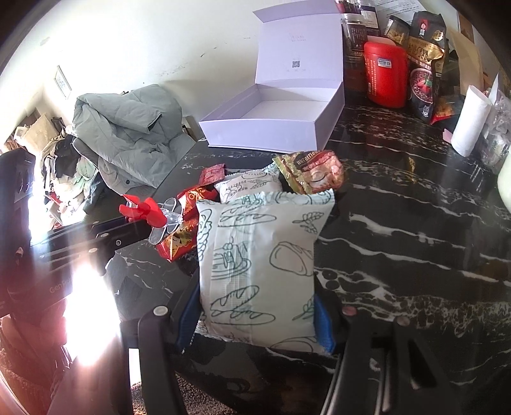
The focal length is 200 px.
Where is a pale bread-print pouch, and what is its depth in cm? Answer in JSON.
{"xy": [259, 255], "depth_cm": 8.8}
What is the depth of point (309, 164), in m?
0.209
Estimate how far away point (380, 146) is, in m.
0.246
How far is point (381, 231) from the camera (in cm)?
17.4
